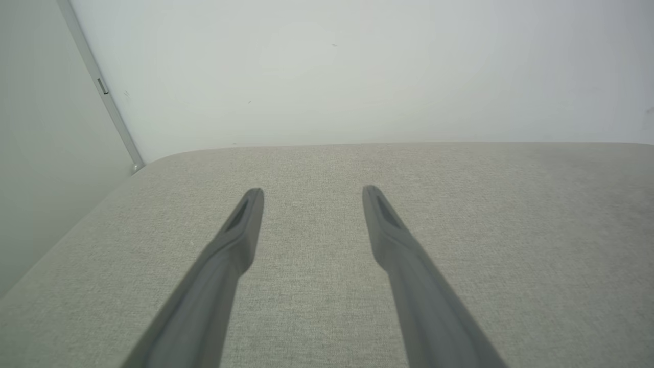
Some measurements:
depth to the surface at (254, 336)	194 mm.
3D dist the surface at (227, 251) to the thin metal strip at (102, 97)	758 mm.
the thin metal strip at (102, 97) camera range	592 mm.
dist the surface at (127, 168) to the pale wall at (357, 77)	657 mm.
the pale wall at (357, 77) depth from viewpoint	582 mm.
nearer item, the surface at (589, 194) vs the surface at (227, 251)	The surface at (227, 251).
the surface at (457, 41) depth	535 mm.
